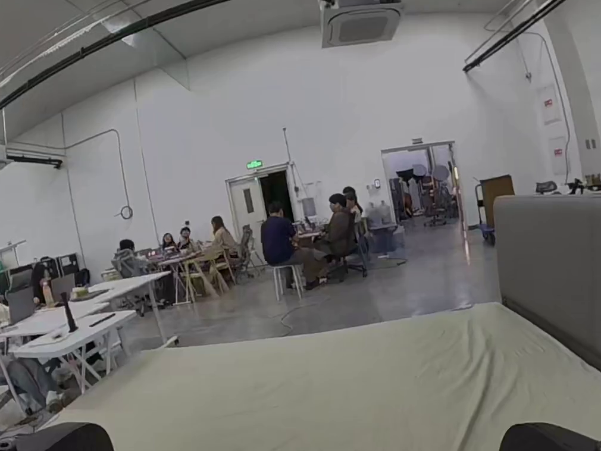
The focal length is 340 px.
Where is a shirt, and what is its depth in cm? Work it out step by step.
Pixel: (275, 231)
Edge pixels: (277, 216), (277, 264)
Size in pixels = 264 - 216 = 48 px
Actual size ≈ 61.0 cm
Distance = focal length × actual size / size in pixels = 340 × 61.0 / 48 = 432.1 cm
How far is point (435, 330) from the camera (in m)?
1.372
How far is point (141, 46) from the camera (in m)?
4.893
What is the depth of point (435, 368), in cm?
106.2
